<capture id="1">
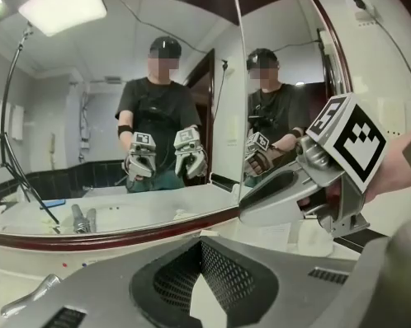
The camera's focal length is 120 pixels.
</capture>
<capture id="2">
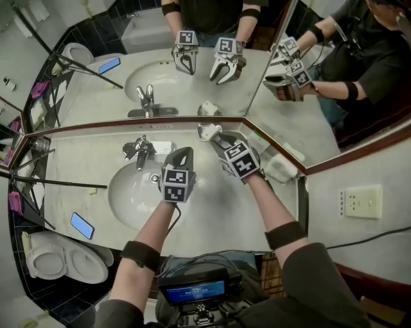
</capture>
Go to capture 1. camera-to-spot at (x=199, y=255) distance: 3.6 inches
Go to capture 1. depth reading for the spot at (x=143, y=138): 17.8 inches
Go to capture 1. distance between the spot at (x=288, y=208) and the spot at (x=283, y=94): 32.9 inches
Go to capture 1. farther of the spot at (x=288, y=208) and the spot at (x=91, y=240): the spot at (x=91, y=240)
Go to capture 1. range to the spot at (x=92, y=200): 23.2 inches
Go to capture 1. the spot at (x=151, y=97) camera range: 27.5 inches
